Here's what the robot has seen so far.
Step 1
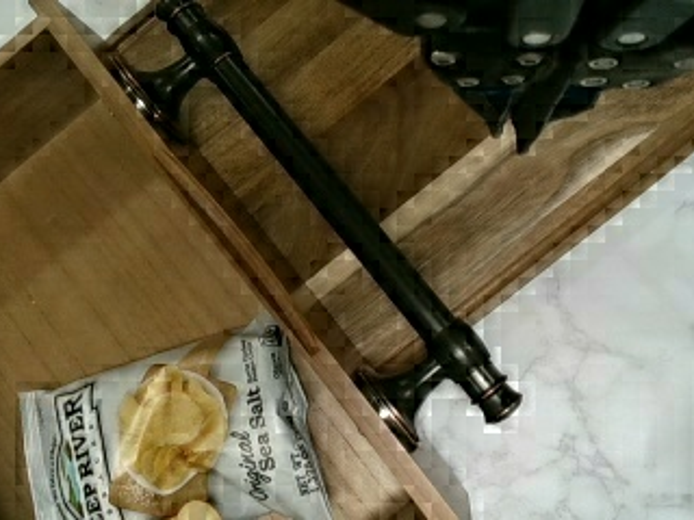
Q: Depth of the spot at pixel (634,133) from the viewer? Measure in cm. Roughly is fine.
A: 42
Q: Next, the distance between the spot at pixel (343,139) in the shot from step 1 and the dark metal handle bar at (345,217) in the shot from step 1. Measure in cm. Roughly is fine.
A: 9
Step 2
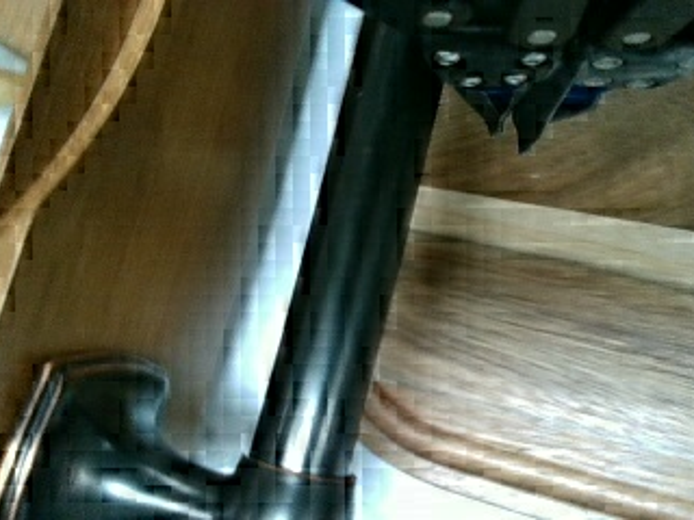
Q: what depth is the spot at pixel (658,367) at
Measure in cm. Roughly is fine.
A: 18
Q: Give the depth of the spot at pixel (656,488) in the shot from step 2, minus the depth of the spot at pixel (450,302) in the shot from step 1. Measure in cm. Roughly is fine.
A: -25
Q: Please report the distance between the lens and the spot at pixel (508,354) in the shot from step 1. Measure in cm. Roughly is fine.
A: 43
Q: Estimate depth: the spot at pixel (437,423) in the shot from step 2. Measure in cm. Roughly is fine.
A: 20
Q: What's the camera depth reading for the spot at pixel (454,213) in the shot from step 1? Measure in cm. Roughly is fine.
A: 43
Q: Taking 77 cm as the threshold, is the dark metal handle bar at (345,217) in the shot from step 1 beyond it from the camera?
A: no
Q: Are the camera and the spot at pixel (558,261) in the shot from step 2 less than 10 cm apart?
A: no
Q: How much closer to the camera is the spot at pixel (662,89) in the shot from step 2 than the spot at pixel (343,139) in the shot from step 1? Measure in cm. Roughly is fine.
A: 25
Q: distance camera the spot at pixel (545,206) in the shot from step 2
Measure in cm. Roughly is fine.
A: 20
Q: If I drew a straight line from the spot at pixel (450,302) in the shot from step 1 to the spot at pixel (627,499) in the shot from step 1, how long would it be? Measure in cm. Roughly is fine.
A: 17
